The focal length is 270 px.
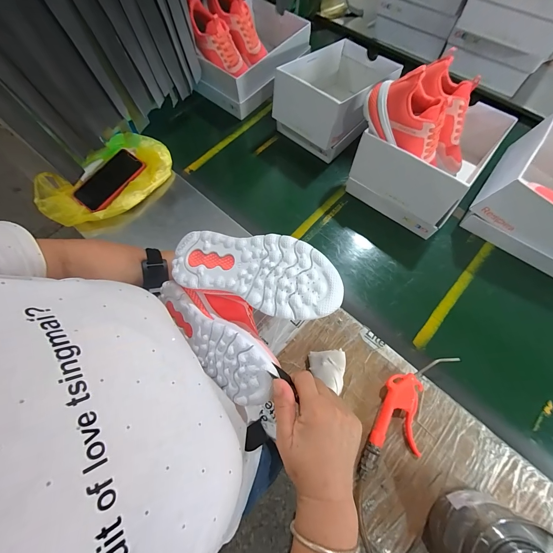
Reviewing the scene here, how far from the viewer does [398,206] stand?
609 millimetres

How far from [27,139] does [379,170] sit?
0.71 meters

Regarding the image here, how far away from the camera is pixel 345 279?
61.0 cm

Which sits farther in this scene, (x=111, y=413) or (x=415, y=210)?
(x=415, y=210)

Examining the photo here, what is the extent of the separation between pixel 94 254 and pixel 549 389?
2.686ft

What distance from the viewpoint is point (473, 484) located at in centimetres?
44.7

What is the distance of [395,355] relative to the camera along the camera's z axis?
0.52m

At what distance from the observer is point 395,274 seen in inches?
24.07

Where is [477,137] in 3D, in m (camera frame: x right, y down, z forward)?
(0.501, -0.347, 0.677)

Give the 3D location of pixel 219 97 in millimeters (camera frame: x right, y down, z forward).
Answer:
(-163, -514, 778)

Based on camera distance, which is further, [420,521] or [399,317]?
[399,317]

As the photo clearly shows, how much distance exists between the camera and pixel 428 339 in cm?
55.8

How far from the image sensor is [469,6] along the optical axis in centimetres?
66.3

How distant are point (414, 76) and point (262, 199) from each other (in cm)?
39.3

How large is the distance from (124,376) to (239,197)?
1.950 ft

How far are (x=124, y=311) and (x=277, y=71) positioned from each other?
646 mm

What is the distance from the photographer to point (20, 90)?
0.48m

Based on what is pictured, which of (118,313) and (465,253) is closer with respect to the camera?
(118,313)

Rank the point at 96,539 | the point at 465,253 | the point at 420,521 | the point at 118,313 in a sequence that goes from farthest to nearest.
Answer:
the point at 465,253
the point at 420,521
the point at 118,313
the point at 96,539

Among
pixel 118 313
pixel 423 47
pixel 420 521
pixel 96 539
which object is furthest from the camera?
pixel 423 47

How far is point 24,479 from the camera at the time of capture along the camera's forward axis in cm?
13.6

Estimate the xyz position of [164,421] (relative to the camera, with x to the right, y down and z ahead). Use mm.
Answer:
(-84, 109, 204)

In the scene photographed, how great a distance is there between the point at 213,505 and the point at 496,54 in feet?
3.65
